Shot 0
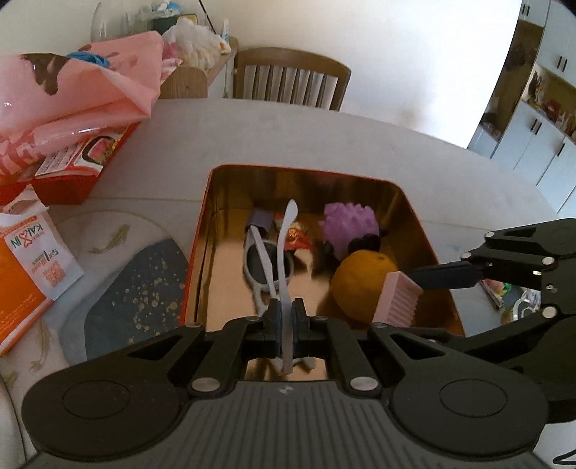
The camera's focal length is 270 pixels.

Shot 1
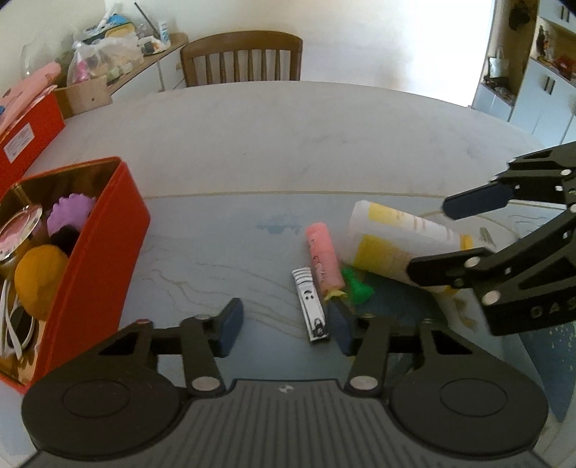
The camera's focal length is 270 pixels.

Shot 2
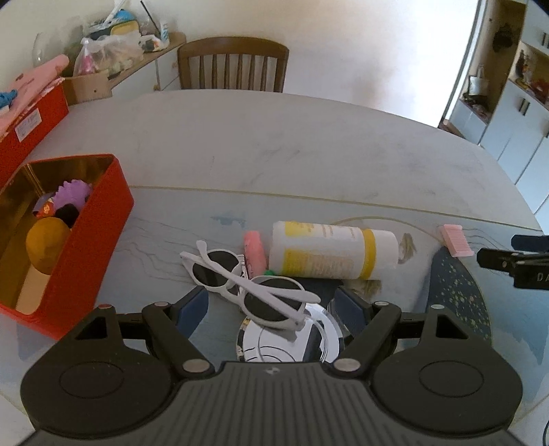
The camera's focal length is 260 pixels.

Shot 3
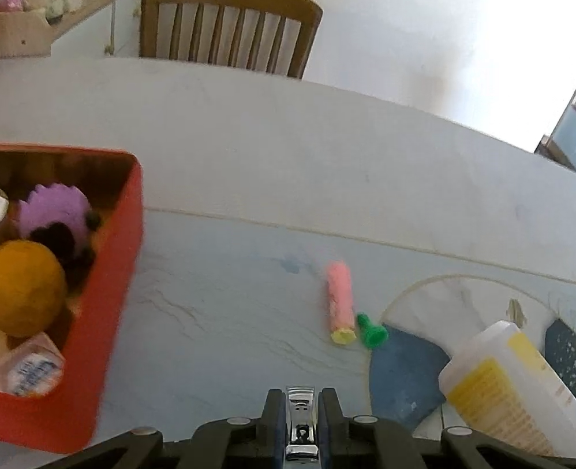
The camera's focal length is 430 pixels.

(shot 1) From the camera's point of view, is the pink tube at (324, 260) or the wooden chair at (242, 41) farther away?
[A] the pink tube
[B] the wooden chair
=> B
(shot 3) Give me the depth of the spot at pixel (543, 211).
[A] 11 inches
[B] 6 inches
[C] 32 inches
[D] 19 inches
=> D
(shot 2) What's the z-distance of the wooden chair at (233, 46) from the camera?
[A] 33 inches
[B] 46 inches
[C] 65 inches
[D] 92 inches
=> A
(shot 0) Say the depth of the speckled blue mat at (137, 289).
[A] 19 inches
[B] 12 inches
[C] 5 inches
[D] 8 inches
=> D
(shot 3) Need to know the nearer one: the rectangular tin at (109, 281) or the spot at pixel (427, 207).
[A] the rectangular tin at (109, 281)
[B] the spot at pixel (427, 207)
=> A
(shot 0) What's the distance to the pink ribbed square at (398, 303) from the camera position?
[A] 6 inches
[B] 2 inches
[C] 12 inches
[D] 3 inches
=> A
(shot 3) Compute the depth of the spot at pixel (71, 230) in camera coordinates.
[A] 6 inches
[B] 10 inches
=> B
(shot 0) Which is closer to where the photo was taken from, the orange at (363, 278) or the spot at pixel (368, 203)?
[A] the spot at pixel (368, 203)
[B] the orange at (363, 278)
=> B
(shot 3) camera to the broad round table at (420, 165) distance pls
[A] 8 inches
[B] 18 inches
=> B
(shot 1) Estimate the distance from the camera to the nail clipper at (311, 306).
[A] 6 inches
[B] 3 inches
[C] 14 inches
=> A
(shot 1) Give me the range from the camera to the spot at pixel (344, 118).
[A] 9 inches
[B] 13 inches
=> B
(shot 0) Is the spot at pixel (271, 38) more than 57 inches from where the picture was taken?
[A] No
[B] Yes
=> A
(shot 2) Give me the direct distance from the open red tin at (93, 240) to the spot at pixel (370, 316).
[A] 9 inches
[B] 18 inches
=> A
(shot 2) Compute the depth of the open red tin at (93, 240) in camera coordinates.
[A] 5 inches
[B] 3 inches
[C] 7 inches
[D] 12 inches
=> C
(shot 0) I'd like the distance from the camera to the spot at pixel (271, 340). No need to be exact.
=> 4 inches
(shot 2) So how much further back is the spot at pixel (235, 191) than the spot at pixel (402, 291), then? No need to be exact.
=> 3 inches
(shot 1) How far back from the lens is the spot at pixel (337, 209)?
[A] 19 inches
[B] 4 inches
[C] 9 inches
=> C
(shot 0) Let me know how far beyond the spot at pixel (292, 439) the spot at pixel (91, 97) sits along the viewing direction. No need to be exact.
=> 4 inches
